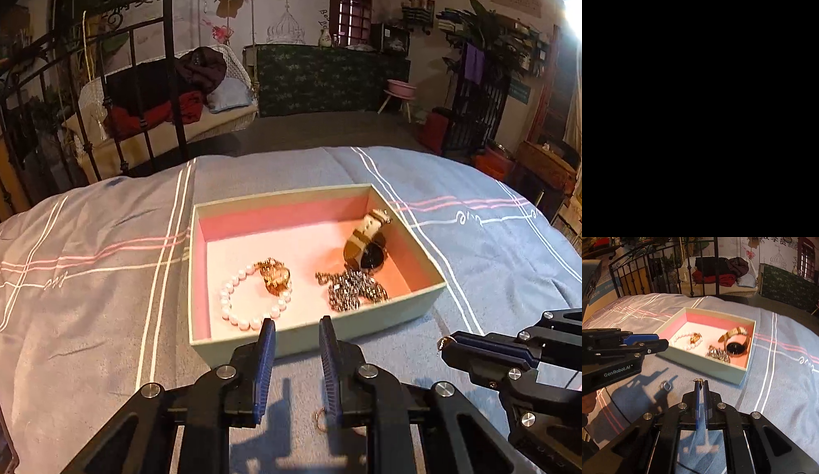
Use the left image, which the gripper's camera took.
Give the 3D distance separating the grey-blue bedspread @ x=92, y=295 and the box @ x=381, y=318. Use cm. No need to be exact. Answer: 31 cm
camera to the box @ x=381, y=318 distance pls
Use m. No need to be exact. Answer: It's about 0.18 m away.
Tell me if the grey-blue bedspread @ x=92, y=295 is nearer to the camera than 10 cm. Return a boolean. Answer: false
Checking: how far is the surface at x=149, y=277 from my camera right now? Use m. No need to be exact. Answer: The camera is 0.25 m from the surface at x=149, y=277.
